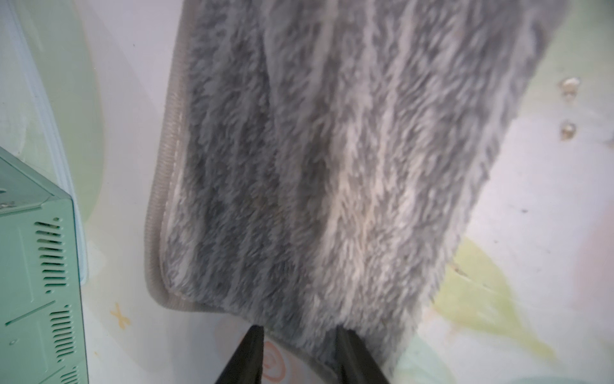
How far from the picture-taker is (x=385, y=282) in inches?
3.05

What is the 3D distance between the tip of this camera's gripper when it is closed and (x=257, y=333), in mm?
21

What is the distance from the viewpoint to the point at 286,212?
8.6 cm

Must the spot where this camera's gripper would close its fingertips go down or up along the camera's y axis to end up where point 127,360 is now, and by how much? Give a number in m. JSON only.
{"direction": "down", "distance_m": 0.075}

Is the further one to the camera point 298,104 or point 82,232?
point 82,232

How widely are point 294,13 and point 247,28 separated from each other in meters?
0.018

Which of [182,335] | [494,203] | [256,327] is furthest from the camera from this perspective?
[182,335]

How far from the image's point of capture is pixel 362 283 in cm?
8.1

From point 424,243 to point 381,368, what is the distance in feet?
0.181

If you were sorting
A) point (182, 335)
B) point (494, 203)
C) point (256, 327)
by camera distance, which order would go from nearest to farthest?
point (494, 203) → point (256, 327) → point (182, 335)

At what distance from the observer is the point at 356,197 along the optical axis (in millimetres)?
75

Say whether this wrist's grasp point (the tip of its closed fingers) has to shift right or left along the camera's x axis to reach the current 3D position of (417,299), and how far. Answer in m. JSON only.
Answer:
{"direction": "right", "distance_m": 0.041}

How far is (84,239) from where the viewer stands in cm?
15.4

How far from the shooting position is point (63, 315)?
170 mm

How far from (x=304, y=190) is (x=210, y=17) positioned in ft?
0.230

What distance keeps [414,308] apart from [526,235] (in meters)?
0.040

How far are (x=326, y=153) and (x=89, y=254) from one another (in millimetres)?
191

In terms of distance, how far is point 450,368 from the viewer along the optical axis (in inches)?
3.17

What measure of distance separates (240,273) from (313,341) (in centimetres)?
4.3

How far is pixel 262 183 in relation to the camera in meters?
0.088

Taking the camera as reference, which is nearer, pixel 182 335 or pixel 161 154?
pixel 161 154

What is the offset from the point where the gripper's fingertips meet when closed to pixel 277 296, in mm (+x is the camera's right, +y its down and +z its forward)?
(-11, -11, 0)

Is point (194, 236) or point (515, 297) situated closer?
point (515, 297)

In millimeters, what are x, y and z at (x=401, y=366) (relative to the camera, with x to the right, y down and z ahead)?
(40, 63, 87)

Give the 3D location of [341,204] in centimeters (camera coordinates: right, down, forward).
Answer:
(1.4, 0.2, 7.7)

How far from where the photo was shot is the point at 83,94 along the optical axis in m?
0.118

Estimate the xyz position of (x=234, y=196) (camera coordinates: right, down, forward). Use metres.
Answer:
(-0.029, -0.001, 0.093)
